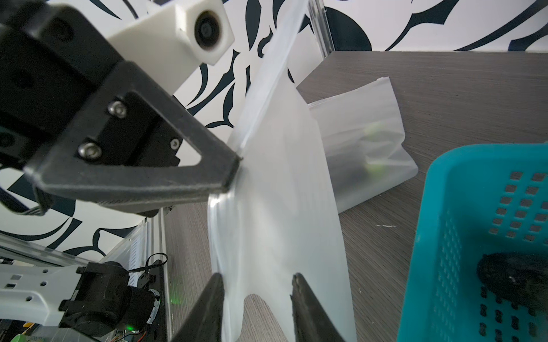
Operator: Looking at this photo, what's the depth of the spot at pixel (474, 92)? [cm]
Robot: Maybe 29.5 cm.
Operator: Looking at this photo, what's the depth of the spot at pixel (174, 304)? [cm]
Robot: Maybe 37.4 cm.
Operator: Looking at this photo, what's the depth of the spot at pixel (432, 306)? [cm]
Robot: Maybe 12.9 cm.
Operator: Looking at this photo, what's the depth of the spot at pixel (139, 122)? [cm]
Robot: Maybe 9.6 cm.
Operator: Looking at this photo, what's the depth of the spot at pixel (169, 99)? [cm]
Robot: Maybe 9.0 cm.
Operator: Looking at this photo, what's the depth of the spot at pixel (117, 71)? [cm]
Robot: Maybe 9.1 cm.
